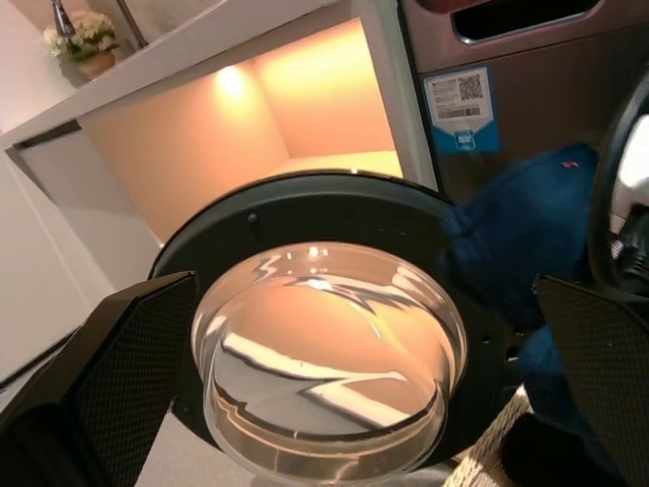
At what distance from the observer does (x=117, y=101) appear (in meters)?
0.63

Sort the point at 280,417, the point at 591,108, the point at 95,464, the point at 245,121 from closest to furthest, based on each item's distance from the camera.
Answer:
the point at 95,464
the point at 591,108
the point at 280,417
the point at 245,121

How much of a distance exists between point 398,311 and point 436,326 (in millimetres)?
42

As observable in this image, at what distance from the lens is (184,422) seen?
0.48 m

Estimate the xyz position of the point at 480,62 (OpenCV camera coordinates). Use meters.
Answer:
(0.129, -0.150, 0.317)

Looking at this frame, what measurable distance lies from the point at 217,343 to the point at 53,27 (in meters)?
1.38

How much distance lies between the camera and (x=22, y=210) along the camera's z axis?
1.33m

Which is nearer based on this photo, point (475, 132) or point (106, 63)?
point (475, 132)

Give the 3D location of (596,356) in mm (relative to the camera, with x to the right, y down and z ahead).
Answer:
(59, 23, 84)

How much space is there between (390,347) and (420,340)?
0.094 ft

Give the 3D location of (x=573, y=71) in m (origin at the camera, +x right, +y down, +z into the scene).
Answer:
(0.182, -0.127, 0.283)

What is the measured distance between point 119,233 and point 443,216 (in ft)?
3.33

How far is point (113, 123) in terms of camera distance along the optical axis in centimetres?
78.7

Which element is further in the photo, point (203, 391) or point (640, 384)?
point (203, 391)

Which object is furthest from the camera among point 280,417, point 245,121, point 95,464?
point 245,121

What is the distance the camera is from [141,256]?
3.623ft

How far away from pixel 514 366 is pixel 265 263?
278 millimetres

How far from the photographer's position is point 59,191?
124.5 cm

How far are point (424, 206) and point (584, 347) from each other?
10.02 inches

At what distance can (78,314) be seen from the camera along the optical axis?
1.52 m

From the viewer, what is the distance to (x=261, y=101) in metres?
1.06

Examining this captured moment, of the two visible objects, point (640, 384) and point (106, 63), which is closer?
point (640, 384)

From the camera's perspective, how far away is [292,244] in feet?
1.13
